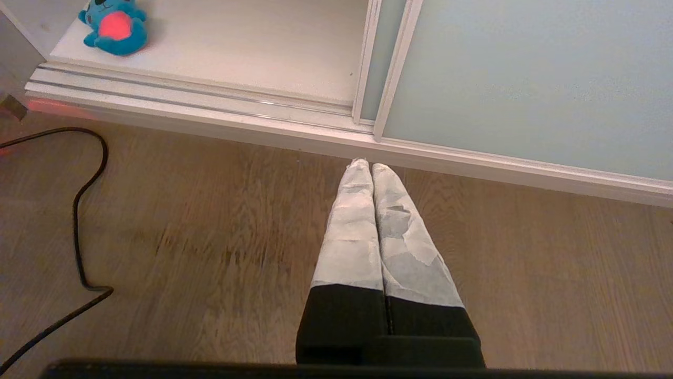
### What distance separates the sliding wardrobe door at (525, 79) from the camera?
55.9 cm.

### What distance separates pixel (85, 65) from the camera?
78.5 cm.

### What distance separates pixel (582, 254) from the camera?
76.4 cm.

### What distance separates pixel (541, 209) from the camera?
80.3 cm.

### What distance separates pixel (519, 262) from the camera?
74.4 cm.

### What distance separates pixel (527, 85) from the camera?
57.0 cm.

